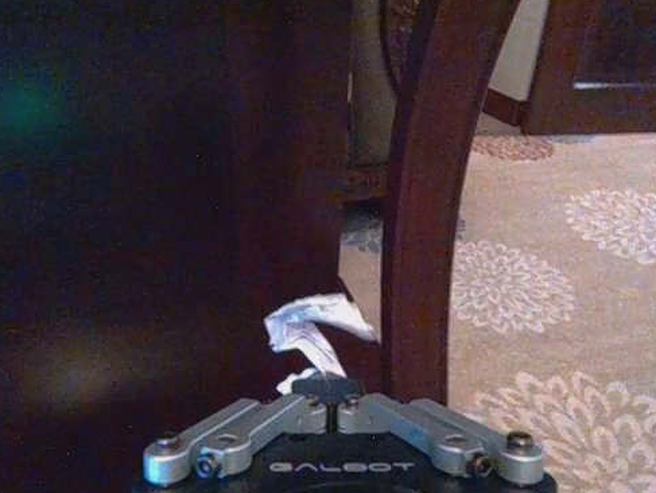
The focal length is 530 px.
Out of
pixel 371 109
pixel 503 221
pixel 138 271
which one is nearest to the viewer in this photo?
pixel 138 271

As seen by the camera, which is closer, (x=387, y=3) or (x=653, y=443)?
(x=653, y=443)

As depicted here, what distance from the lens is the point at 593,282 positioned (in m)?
1.15

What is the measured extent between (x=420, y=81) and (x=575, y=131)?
1.74 meters

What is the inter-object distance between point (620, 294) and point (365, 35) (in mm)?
749

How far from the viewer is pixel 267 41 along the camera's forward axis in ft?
2.15

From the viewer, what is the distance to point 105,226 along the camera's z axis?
54.8 cm

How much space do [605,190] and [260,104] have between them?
122.5 cm

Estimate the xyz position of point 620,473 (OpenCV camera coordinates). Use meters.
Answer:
(0.414, 0.323, 0.754)

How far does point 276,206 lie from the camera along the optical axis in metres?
0.81

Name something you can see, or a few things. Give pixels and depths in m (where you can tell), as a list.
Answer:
- white paper scrap [311, 333]
- table leg [446, 170]: 0.498 m

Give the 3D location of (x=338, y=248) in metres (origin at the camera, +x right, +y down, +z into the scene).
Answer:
(0.018, 0.004, 0.921)

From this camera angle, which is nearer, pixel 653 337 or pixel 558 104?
pixel 653 337

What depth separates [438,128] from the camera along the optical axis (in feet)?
1.55

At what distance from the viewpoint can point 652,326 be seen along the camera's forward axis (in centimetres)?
103.5

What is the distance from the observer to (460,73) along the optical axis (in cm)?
44.4

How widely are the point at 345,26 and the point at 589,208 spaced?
3.313 ft

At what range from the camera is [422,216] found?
0.52 metres
